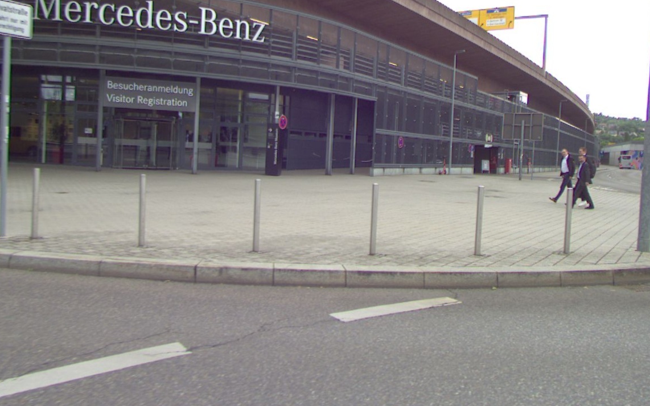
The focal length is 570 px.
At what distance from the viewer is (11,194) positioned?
13.0 m

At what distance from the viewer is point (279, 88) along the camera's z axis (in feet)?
96.3

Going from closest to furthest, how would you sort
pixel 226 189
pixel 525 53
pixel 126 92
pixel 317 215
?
pixel 317 215
pixel 226 189
pixel 126 92
pixel 525 53

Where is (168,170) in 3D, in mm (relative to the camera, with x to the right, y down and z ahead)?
(-6716, -1331, 23903)

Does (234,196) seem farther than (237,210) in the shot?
Yes

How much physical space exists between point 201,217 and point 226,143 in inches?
900

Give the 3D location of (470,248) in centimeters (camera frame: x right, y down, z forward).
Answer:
(201, 60, 801)

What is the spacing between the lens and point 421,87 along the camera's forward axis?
35.2m

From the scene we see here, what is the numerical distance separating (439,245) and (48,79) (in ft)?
78.4

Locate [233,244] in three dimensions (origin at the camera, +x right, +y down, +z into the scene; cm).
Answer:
(-122, 52, 752)

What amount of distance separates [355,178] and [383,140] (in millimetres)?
5560

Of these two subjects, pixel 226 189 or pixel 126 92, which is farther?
pixel 126 92

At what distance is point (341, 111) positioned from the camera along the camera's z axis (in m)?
34.6

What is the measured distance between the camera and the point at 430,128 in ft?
128

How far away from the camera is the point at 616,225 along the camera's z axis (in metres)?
11.9

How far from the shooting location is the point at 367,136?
124 ft

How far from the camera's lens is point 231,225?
372 inches

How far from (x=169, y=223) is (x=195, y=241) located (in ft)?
6.96

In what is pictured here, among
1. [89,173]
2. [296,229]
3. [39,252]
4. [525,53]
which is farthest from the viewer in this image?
[525,53]

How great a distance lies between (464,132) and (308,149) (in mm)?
18792

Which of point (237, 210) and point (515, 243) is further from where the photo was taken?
point (237, 210)

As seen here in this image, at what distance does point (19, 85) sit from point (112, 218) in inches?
733

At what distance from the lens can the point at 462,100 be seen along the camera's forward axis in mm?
40821
